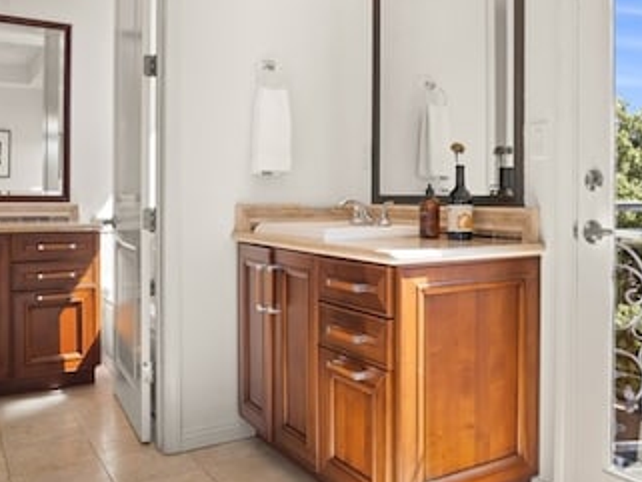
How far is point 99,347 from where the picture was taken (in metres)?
3.69

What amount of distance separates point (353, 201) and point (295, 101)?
0.51 meters

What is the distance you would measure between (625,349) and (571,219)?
406 mm

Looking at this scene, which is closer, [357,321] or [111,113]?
[357,321]

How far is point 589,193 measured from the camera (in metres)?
1.90

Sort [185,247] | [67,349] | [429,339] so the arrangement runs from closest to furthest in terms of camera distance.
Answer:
[429,339]
[185,247]
[67,349]

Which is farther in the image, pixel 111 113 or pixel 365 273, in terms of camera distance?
pixel 111 113

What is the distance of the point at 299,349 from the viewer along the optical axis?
2.31m

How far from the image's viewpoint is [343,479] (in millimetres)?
2081

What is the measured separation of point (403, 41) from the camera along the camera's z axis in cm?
268

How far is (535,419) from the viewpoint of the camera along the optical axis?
2083mm

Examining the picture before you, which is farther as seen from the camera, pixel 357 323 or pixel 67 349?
pixel 67 349

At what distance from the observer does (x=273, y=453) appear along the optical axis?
2.65 metres

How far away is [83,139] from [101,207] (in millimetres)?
421

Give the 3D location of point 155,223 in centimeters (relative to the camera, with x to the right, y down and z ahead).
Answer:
(-65, -8, 270)

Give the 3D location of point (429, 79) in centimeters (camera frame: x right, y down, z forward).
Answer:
(43, -64, 255)

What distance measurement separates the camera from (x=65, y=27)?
157 inches

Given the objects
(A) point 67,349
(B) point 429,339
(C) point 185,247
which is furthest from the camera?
(A) point 67,349

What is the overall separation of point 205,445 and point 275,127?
131 centimetres

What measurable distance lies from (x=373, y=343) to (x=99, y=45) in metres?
3.04

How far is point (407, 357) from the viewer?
1.81m

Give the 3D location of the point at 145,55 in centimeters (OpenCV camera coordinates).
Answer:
(-70, -75, 265)

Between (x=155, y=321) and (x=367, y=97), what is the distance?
1305mm
